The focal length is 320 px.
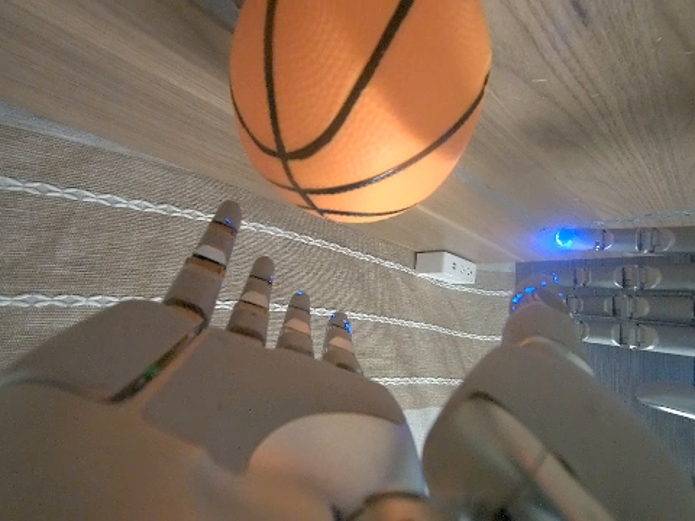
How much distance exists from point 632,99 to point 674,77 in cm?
2.1

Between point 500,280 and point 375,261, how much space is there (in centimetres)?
48.2

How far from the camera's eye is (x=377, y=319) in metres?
0.595

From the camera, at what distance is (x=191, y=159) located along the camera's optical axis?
369 mm

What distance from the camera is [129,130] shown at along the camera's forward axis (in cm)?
32.1

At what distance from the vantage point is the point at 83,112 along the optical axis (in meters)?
0.294

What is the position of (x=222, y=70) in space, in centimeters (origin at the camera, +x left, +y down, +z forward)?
(9.1, -12.6, 23.2)

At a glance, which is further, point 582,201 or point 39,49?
point 582,201

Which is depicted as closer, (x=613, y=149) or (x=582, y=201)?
(x=613, y=149)

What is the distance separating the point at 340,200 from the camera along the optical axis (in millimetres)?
132

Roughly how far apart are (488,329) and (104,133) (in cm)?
86.3

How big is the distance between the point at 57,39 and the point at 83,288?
0.214 m

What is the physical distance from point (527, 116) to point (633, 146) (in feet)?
0.331

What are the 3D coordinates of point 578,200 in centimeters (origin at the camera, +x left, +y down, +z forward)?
(-25.7, -6.1, 38.3)

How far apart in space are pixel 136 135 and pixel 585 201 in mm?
493

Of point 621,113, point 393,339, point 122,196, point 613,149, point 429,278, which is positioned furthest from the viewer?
point 429,278

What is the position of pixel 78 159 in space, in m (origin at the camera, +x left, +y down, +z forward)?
(0.286, -0.099, 0.330)

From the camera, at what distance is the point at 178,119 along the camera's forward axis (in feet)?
0.966

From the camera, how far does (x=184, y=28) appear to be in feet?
0.656

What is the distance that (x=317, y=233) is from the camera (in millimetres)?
522

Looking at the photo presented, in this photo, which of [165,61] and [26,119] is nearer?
[165,61]

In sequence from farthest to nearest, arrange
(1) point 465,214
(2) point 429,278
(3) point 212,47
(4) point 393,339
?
(2) point 429,278 > (4) point 393,339 > (1) point 465,214 > (3) point 212,47

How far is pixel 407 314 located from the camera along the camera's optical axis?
654mm
